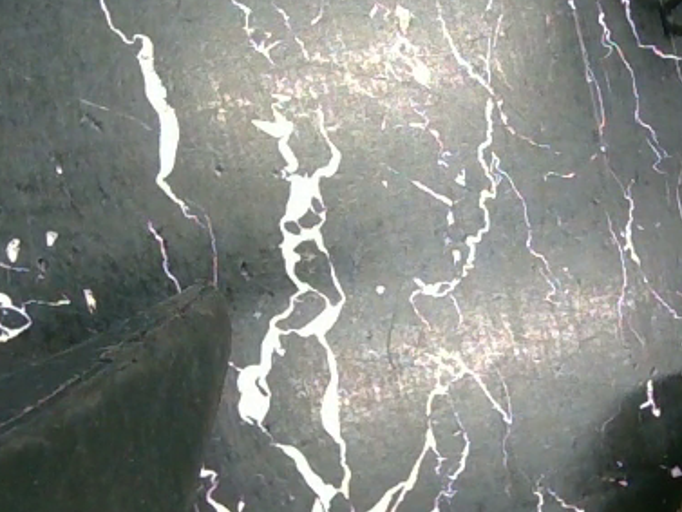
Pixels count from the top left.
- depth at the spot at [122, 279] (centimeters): 28.1
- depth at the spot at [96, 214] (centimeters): 27.8
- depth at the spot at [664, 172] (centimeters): 30.7
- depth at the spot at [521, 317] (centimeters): 30.3
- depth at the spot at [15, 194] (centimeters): 27.4
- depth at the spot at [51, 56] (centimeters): 27.2
